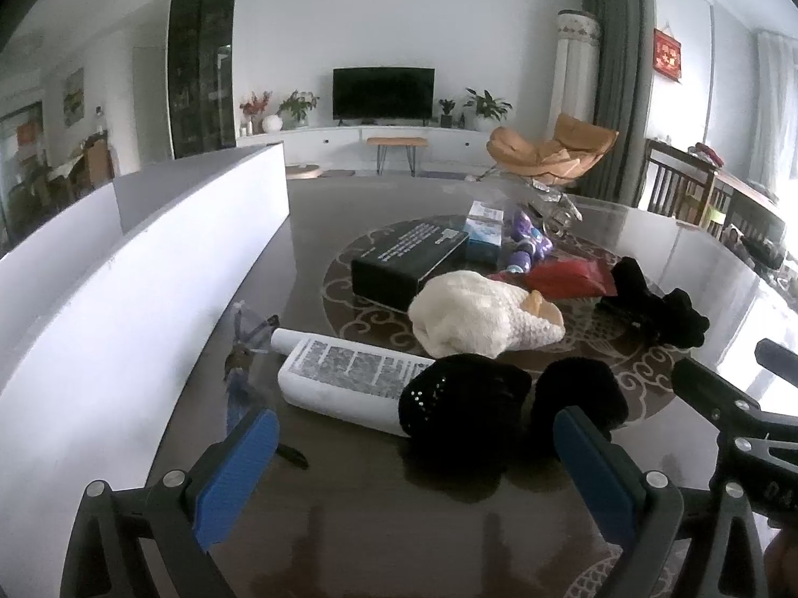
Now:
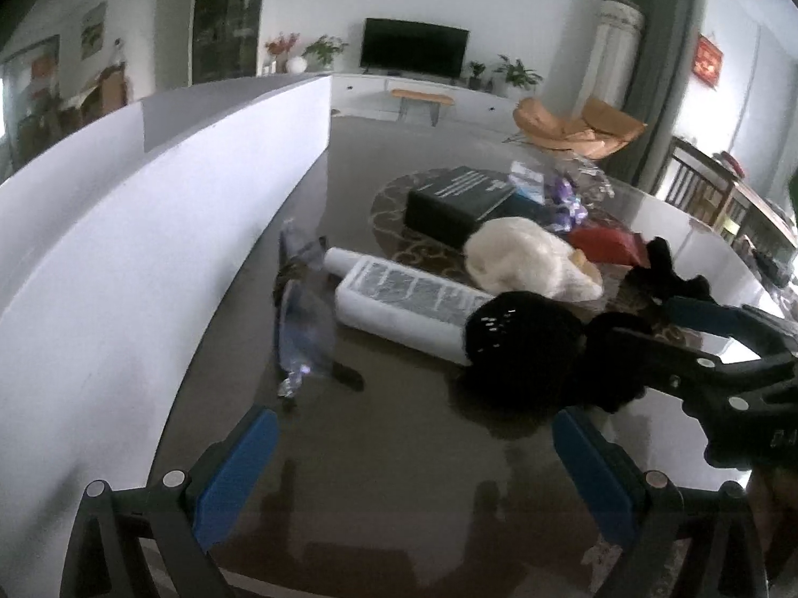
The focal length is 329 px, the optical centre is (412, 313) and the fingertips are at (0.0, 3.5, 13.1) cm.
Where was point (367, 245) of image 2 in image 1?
[317, 319]
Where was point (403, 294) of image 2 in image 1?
[342, 371]
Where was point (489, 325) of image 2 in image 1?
[417, 399]
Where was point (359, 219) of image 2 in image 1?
[313, 290]
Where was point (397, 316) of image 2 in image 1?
[335, 395]
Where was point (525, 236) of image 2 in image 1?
[464, 293]
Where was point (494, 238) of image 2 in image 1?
[432, 300]
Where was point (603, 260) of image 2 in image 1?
[565, 296]
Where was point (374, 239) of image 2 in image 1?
[324, 312]
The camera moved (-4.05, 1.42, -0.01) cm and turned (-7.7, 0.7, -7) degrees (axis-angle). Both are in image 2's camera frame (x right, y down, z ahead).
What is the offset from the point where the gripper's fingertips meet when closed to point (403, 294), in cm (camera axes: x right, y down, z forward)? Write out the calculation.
Same point in image 1: (342, 371)
Lens distortion: small
Corrected for the turn = (342, 371) rotated by (7.7, -0.7, 7) degrees = (335, 317)
Disparity in x = 335 - 403 = -68 px
Pixels from centre = 335 - 412 = -77 px
Depth = (focal length · move right - pixels from centre · move ahead) / disparity = (329 · (-4.05) - (-77) · (-0.01)) / (-68) = (-1332.45 - 0.77) / (-68) = -1333.22 / (-68) = 19.6 cm
Right of the camera = (x - centre x) · depth / focal length = (403 - 412) · 19.6 / 329 = -0.5 cm
Down from the camera = (y - centre y) · depth / focal length = (294 - 313) · 19.6 / 329 = -1.1 cm
From the fingertips = (right, down, depth) - fingertips = (-0.5, -1.1, 19.6) - (0.0, 3.5, 13.1) = (-0.5, -4.6, 6.5) cm
Between the fingers? no
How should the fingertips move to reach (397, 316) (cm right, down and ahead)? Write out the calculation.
Same point in image 1: (335, 395)
Lens distortion: small
Corrected for the turn = (335, 395) rotated by (7.7, -0.7, 7) degrees = (326, 340)
Disparity in x = 326 - 397 = -71 px
Pixels from centre = 326 - 412 = -86 px
Depth = (focal length · move right - pixels from centre · move ahead) / disparity = (329 · (-4.05) - (-86) · (-0.01)) / (-71) = (-1332.45 - 0.86) / (-71) = -1333.31 / (-71) = 18.8 cm
Right of the camera = (x - centre x) · depth / focal length = (397 - 412) · 18.8 / 329 = -0.9 cm
Down from the camera = (y - centre y) · depth / focal length = (316 - 313) · 18.8 / 329 = 0.2 cm
From the fingertips = (right, down, depth) - fingertips = (-0.9, 0.2, 18.8) - (0.0, 3.5, 13.1) = (-0.9, -3.3, 5.7) cm
Between the fingers? no
